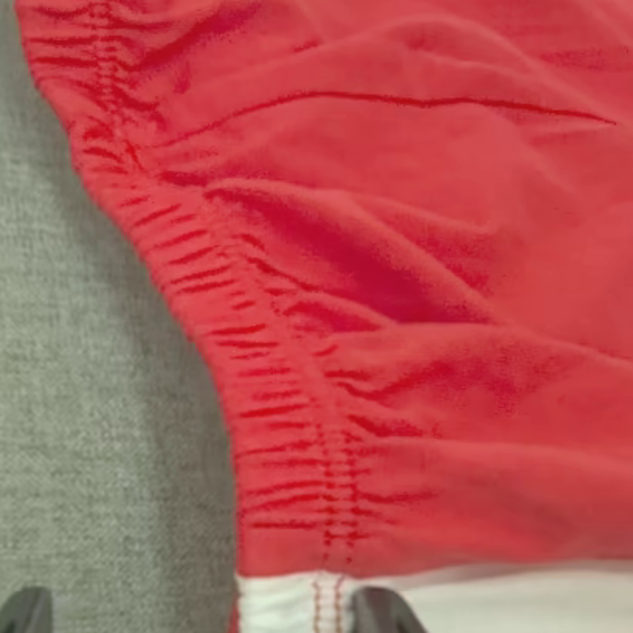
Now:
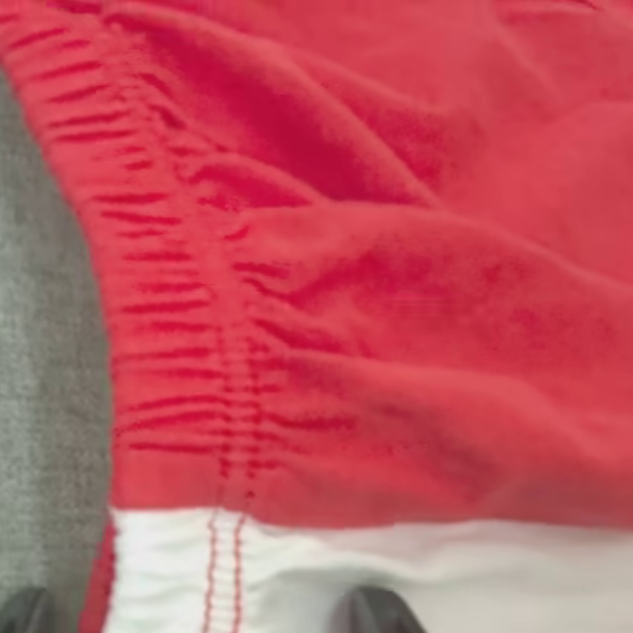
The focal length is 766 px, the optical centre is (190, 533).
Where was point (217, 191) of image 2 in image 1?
[308, 321]
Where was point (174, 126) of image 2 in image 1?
[269, 272]
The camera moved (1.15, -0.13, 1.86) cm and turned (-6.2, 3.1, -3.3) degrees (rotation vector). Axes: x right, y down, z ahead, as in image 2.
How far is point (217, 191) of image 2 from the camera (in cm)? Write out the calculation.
Same point in image 1: (308, 321)
Lens distortion: small
Corrected for the turn = (308, 321) rotated by (6.2, -3.1, 3.3) degrees = (284, 237)
Disparity in x = 284 − 217 = 67 px
Pixels from centre = 284 − 190 = 94 px
Depth = (focal length × move right − pixels from centre × move ahead) / disparity = (766 × 1.15 − 94 × 1.86) / 67 = (880.9 − 174.84) / 67 = 706.06 / 67 = 10.5 cm
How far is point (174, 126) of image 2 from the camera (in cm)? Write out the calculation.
Same point in image 1: (269, 272)
Lens distortion: small
Corrected for the turn = (269, 272) rotated by (6.2, -3.1, 3.3) degrees = (248, 181)
Disparity in x = 248 − 174 = 74 px
Pixels from centre = 248 − 190 = 58 px
Depth = (focal length × move right − pixels from centre × move ahead) / disparity = (766 × 1.15 − 58 × 1.86) / 74 = (880.9 − 107.88) / 74 = 773.02 / 74 = 10.4 cm
